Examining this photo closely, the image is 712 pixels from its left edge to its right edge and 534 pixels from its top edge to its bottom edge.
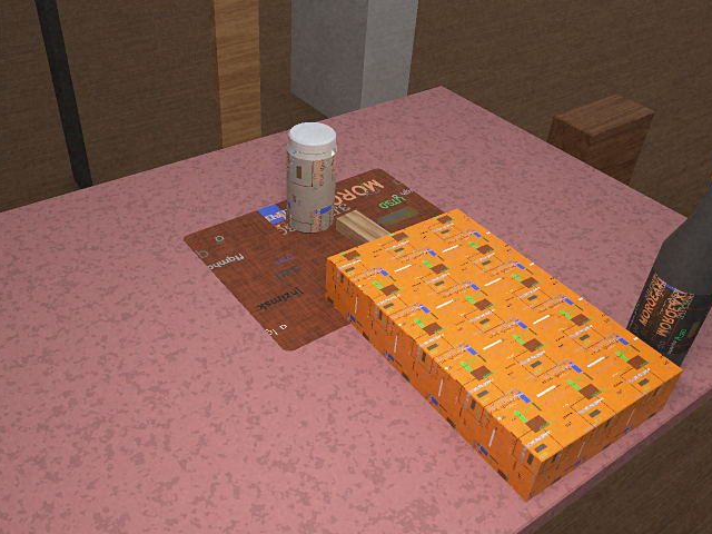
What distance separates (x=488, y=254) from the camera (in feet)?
2.488

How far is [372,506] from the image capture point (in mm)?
571

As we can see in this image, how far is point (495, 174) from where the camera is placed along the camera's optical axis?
1.006 metres

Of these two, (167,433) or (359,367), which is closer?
(167,433)

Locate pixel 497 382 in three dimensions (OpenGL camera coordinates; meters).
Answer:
(0.124, -0.101, -0.613)

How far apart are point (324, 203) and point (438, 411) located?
30.3cm

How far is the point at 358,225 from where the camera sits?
2.795 ft

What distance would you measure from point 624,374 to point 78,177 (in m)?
2.258

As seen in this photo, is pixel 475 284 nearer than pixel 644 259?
Yes

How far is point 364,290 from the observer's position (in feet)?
2.285

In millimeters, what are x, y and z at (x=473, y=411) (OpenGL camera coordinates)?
(102, -125, -605)

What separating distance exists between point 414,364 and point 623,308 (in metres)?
0.281

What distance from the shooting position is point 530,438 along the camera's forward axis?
567mm

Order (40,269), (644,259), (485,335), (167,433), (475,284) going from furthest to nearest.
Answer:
(644,259) > (40,269) > (475,284) > (485,335) > (167,433)

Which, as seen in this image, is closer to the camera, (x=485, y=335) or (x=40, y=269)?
(x=485, y=335)

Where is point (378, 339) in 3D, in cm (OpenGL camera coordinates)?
(2.3, -7.4, -70.1)

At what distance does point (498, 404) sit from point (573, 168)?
0.548 meters

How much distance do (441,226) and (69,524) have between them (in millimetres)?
483

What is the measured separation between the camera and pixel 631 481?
5.523 ft

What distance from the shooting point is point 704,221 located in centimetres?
60.9

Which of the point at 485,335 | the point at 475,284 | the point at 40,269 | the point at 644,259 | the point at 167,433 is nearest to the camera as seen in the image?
the point at 167,433

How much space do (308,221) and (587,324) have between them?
34.4 centimetres

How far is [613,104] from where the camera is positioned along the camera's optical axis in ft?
6.844
